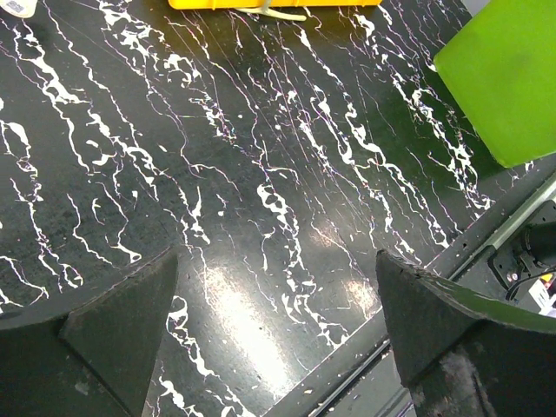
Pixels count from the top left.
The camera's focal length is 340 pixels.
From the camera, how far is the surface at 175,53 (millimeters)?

406 millimeters.

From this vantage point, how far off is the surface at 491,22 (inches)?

18.2 inches.

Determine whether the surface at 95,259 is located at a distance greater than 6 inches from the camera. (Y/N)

Y.

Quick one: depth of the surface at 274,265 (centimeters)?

37.7 centimeters.

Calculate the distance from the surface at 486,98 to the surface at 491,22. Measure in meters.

0.107 meters.

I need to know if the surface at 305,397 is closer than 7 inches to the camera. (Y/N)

N.

